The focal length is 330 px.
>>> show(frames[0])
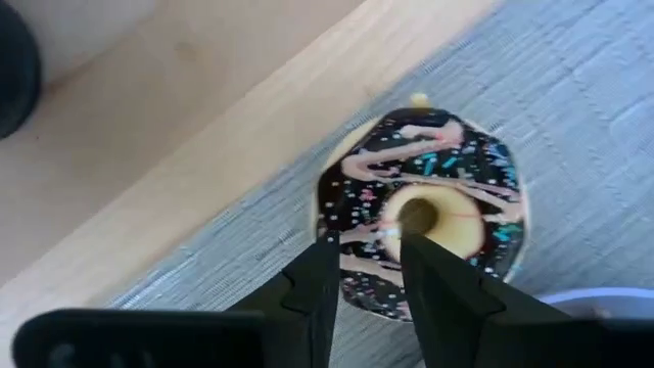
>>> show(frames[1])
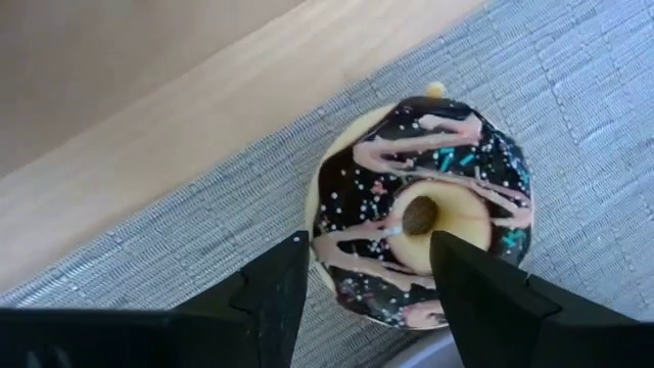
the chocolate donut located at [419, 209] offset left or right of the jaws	Right: 22 mm
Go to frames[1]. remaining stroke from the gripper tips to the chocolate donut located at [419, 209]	12 mm
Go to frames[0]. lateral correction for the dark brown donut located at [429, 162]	Right
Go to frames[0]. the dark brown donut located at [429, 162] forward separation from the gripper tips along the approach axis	14 mm
